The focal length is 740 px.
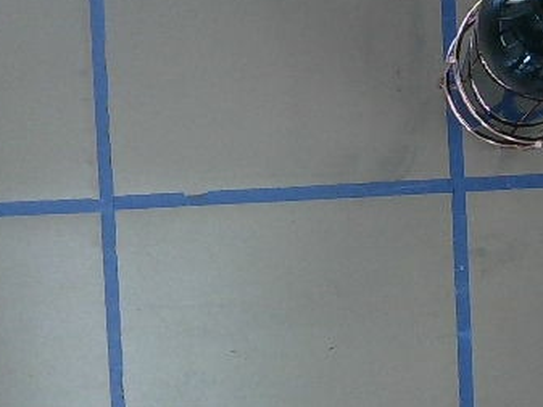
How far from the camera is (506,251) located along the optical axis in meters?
0.50

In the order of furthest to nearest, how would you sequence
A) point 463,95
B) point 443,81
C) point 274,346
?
point 274,346
point 443,81
point 463,95

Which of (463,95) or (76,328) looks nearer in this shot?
(463,95)

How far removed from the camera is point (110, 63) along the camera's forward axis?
534mm

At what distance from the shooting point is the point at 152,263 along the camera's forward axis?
0.54 m

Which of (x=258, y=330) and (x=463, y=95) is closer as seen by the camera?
(x=463, y=95)

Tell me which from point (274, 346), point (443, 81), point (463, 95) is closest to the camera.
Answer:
point (463, 95)

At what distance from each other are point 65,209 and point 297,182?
164 mm

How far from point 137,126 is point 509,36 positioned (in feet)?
0.94

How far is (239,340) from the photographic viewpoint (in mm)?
530

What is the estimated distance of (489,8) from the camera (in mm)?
342

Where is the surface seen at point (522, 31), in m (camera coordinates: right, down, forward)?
(0.113, -0.078, 0.324)

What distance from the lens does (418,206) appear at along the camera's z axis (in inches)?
19.86

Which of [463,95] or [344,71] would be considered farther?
[344,71]

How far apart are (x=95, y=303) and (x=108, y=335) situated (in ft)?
0.08

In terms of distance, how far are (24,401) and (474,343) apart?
32.0cm

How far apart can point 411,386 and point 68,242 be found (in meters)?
0.26

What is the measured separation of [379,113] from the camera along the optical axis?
19.91 inches

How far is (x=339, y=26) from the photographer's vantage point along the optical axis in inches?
19.96

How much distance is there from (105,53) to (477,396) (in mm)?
351

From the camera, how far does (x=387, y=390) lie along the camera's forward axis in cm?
51.4

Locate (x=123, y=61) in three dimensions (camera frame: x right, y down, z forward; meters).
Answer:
(-0.102, -0.098, 0.533)

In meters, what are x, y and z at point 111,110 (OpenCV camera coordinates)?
(-0.110, -0.065, 0.536)
